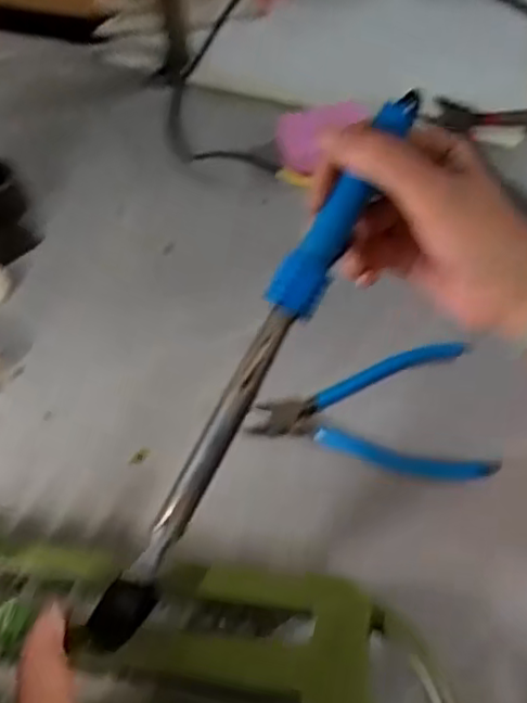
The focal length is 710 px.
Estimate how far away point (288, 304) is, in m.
0.33
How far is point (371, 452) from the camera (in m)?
0.45
